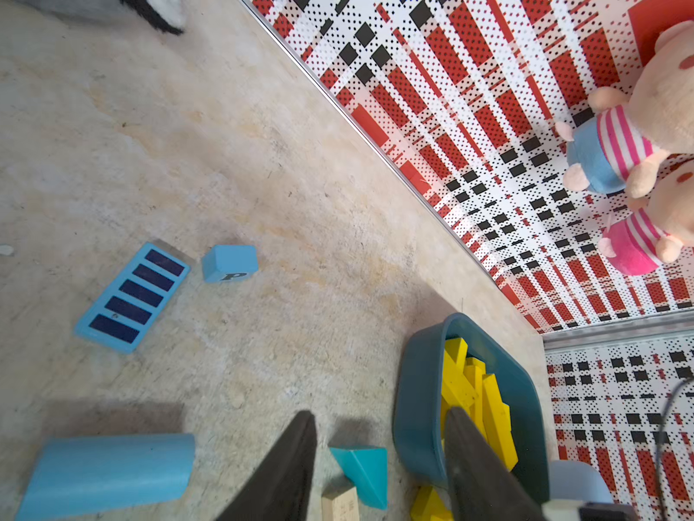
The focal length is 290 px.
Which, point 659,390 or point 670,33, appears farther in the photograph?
point 659,390

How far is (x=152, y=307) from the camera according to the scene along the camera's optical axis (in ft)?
0.63

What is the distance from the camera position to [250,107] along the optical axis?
1.002 ft

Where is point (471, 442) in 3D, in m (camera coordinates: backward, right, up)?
(-0.075, 0.033, -0.045)

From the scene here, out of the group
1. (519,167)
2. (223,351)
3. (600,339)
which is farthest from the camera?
(600,339)

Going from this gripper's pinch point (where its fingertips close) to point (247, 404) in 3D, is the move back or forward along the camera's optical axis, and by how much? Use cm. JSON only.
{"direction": "forward", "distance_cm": 12.6}

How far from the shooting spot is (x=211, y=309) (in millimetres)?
225

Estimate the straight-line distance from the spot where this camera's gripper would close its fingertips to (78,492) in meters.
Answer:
0.14

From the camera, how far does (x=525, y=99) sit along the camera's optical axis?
0.37 metres

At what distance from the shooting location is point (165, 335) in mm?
204

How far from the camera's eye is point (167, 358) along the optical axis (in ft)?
0.66

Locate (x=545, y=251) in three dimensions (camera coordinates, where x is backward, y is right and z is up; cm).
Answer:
(-55.3, 40.3, 1.7)

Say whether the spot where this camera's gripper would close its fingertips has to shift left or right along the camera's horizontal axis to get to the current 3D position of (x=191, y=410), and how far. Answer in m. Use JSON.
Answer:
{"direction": "left", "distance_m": 0.108}

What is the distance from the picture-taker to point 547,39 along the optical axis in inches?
12.40

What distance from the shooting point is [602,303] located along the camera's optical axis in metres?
0.60

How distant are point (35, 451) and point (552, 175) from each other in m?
0.59

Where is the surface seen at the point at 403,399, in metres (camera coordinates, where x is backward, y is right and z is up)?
(-0.294, 0.059, -0.132)

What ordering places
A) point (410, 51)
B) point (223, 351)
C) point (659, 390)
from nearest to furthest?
point (223, 351) → point (410, 51) → point (659, 390)

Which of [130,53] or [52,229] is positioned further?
[130,53]

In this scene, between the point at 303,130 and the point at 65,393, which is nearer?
the point at 65,393

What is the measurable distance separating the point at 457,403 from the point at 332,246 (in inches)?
7.66

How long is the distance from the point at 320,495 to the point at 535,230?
53.0 cm

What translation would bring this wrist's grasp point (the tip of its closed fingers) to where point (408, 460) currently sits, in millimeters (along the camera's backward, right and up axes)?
(-174, 47, -125)

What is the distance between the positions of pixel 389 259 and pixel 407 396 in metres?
0.16

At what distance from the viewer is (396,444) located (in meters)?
0.28

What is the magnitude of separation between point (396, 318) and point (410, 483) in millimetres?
158

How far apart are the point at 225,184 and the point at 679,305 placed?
2.803 ft
